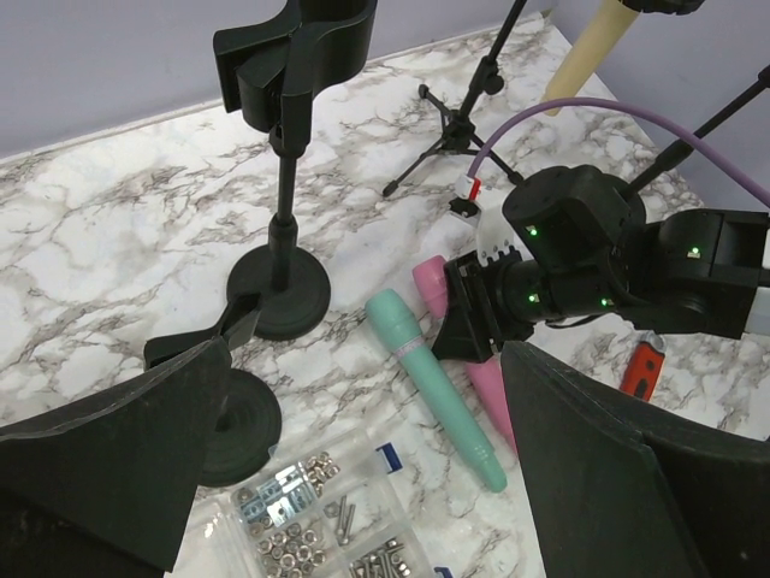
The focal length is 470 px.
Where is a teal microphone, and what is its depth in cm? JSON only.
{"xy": [394, 322], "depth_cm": 48.8}
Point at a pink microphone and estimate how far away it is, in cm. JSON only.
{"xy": [485, 373], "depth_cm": 49.6}
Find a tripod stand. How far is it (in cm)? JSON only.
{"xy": [458, 131], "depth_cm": 57.9}
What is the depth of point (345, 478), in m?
0.457
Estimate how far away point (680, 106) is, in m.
0.736
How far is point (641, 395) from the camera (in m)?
0.551
